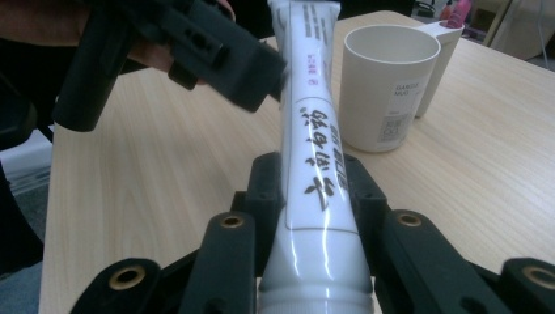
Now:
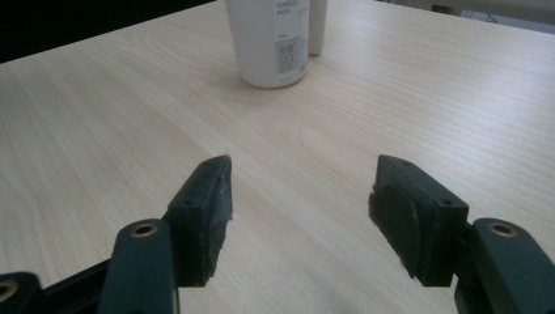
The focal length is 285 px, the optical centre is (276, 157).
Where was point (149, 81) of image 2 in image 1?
[251, 117]
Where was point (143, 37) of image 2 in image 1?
hidden
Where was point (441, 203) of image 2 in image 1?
on the gripper
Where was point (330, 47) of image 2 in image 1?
[433, 108]
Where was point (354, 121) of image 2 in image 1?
[449, 213]
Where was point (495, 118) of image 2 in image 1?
out of view
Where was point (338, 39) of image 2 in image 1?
[443, 99]
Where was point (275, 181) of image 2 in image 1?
hidden
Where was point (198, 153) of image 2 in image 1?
hidden
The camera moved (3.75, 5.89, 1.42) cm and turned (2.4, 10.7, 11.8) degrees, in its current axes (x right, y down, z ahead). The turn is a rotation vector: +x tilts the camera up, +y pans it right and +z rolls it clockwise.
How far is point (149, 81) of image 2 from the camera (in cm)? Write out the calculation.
Match in image 1: (251, 117)
Lens distortion: small
Corrected for the turn = (251, 117) rotated by (-2.4, -10.7, -11.8) degrees = (190, 140)
Disparity in y = 140 - 81 = 59 px
Pixels from centre = 140 - 157 = -17 px
Depth = (focal length · move down - pixels from centre · move ahead) / disparity = (285 · 5.89 - (-17) · 1.42) / 59 = (1678.65 - (-24.14)) / 59 = 1702.79 / 59 = 28.9 cm
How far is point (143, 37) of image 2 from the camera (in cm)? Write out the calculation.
Match in image 1: hidden, so can't triangulate
Depth ≈ 38.0 cm
